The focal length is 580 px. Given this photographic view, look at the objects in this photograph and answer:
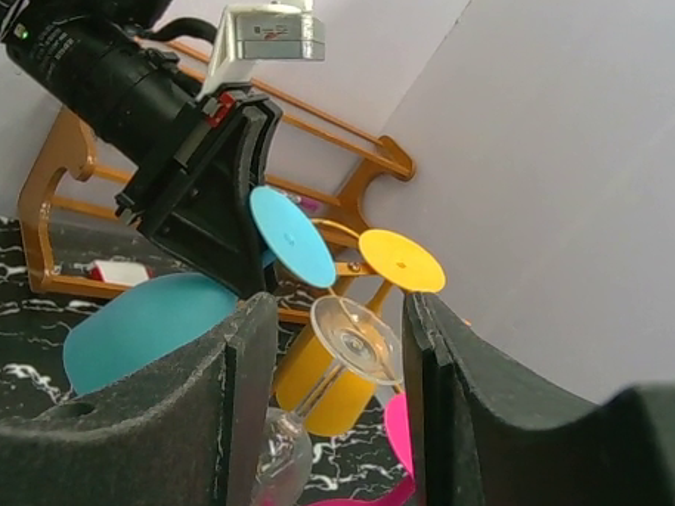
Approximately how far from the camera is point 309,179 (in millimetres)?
1011

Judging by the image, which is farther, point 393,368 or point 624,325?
point 624,325

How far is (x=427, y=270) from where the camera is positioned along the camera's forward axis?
45.4 cm

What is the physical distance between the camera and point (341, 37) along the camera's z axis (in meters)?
0.846

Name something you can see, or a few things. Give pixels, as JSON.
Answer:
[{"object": "blue glass", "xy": [142, 326]}]

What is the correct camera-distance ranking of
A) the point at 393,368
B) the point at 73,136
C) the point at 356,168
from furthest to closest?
the point at 356,168 > the point at 73,136 > the point at 393,368

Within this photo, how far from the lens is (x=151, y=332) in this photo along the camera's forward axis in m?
0.351

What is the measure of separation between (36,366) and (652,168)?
2.421 ft

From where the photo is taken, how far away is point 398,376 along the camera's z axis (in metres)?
0.330

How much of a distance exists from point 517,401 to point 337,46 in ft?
2.774

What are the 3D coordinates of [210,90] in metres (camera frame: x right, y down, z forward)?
(-0.067, -0.087, 0.311)

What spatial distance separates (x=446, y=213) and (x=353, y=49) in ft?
0.945

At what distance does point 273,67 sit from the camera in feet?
2.728

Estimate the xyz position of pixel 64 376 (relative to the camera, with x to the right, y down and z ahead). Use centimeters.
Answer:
(-28.3, 12.9, 62.2)

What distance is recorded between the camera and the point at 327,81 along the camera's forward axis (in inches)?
34.94

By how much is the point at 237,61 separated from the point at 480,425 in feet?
0.901

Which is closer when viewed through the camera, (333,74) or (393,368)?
(393,368)

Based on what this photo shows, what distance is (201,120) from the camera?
1.034 ft
